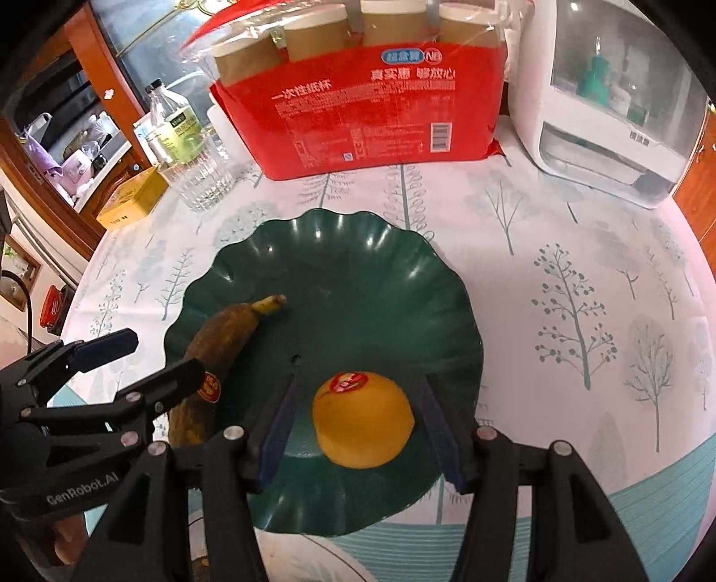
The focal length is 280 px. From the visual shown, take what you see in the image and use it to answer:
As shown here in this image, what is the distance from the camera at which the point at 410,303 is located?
7.40 inches

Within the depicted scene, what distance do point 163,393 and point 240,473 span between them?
0.064 metres

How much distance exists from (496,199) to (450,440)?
0.246 m

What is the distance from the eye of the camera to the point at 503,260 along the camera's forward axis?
0.203 m

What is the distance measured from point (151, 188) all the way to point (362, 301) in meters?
0.457

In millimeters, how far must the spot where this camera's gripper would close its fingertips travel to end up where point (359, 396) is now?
10

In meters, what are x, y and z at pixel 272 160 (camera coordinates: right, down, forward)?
(-0.098, -0.166, 0.267)

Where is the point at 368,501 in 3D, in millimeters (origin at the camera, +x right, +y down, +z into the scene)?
(6, 112, 130)

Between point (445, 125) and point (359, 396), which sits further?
point (445, 125)

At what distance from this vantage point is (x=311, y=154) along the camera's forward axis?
26.0cm

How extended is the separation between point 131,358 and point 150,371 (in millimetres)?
47

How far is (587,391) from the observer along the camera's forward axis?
0.470 ft

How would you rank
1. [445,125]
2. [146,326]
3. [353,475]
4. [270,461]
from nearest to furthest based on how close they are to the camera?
1. [270,461]
2. [353,475]
3. [445,125]
4. [146,326]

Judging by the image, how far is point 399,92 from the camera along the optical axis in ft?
0.613

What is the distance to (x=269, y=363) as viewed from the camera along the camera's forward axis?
19.0 centimetres

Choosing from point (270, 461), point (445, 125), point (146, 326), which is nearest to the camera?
point (270, 461)

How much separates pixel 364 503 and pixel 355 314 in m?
0.128

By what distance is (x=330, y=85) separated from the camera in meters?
0.179

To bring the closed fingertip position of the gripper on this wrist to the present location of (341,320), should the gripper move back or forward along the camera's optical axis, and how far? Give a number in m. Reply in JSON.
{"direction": "forward", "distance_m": 0.066}

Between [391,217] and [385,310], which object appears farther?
[391,217]

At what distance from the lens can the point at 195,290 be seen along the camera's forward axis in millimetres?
213

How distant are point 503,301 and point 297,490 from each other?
197 mm

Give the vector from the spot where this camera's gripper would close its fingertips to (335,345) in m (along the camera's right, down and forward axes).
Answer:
(-0.018, -0.011, 0.059)

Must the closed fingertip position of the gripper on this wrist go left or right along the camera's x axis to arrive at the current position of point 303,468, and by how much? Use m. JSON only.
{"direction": "left", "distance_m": 0.037}

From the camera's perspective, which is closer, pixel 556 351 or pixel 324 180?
pixel 556 351

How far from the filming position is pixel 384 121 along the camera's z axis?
0.722 ft

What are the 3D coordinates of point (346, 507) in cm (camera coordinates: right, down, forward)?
(-0.7, 11.7, 13.0)
